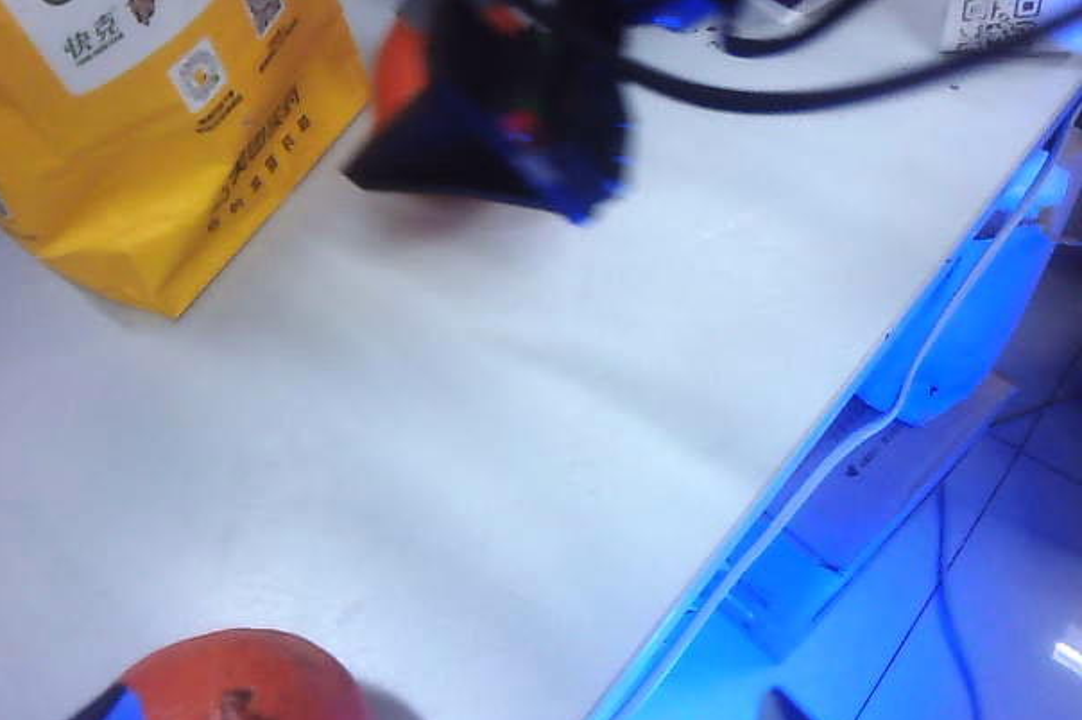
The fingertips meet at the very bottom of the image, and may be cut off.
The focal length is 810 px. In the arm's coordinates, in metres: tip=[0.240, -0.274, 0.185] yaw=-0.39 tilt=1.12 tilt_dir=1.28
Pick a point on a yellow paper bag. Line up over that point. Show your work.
Yellow paper bag: pixel (144, 92)
Where the gripper would land: below the image
Error right in the image ≈ -0.130 m
Error up in the image ≈ 0.203 m
Image right, in the arm's axes = (cos(yaw), sin(yaw)) = (cos(-0.39), sin(-0.39)) = (0.925, -0.380)
Image up, in the arm's axes = (-sin(yaw), cos(yaw)) = (0.380, 0.925)
Move = error right × image right + error up × image up = -0.130 × (0.925, -0.380) + 0.203 × (0.380, 0.925) = (-0.043, 0.237) m
New position = tip + move = (0.240, -0.274) + (-0.043, 0.237) = (0.197, -0.037) m
Length of the move = √((-0.043)² + 0.237²) = 0.241 m
Lined up before the move (within 0.02 m)? 0.241 ≥ 0.02, so no
